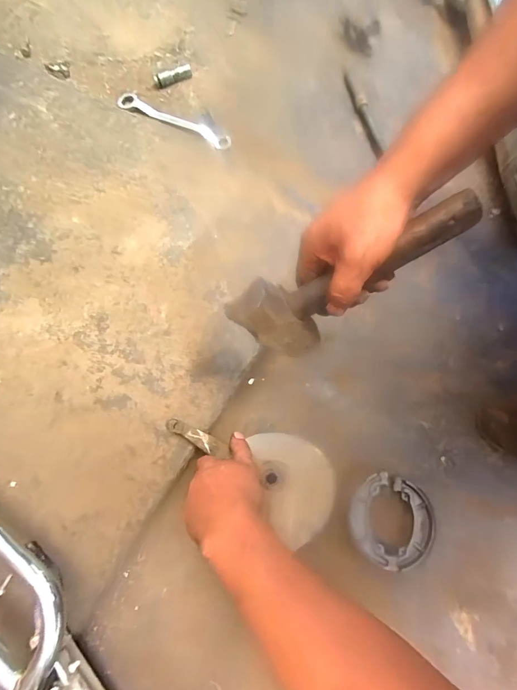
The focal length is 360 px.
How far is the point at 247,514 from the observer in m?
0.341

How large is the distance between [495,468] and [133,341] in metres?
0.572

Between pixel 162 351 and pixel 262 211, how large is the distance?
0.289 meters

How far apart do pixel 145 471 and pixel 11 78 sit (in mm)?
813

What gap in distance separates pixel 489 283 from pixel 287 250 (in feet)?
1.169

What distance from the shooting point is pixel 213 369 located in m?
0.538

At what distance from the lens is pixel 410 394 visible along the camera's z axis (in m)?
0.536

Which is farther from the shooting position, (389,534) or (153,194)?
(153,194)

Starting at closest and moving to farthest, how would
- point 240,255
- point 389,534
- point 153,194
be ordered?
point 389,534
point 240,255
point 153,194

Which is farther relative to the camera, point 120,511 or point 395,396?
point 395,396

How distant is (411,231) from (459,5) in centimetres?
86.3

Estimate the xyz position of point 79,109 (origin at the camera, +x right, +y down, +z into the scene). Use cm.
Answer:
(-33.1, -44.3, 73.7)

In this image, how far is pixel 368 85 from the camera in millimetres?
739

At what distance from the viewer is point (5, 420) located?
0.538m

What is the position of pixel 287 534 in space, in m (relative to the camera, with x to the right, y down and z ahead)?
(0.035, 0.220, 0.404)

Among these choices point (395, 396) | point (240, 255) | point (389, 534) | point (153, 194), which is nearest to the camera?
point (389, 534)

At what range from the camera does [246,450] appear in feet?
1.482

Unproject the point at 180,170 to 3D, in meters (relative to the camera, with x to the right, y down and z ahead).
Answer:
(-0.133, -0.304, 0.661)

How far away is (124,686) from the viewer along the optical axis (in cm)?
46.7

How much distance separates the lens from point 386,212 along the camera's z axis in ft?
0.913

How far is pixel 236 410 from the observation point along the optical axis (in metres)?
0.539

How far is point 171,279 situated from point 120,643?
0.514 metres
